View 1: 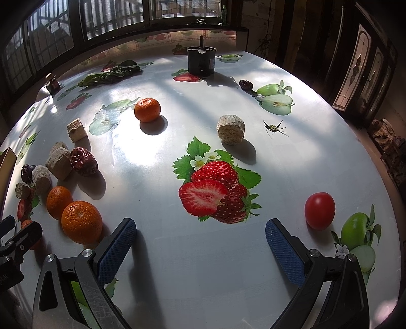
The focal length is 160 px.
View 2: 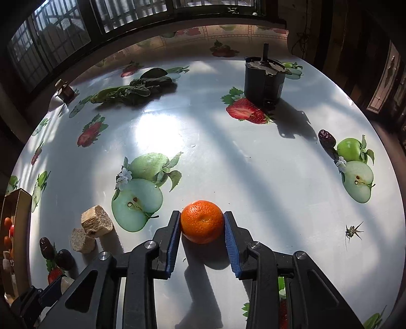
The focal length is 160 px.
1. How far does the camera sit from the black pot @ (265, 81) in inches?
Approx. 6.3 inches.
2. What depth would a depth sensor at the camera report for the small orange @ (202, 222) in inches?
Approx. 4.1 inches.
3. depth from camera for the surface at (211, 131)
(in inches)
Approx. 7.1 inches.
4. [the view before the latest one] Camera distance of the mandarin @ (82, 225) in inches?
Approx. 3.3 inches.
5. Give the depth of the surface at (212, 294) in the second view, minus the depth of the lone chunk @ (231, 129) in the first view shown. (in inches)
-1.8 inches.
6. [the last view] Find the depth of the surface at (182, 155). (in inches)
Approx. 6.6 inches.
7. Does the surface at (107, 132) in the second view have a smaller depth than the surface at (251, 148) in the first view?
Nope.
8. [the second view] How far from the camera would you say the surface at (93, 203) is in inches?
Approx. 6.0 inches.
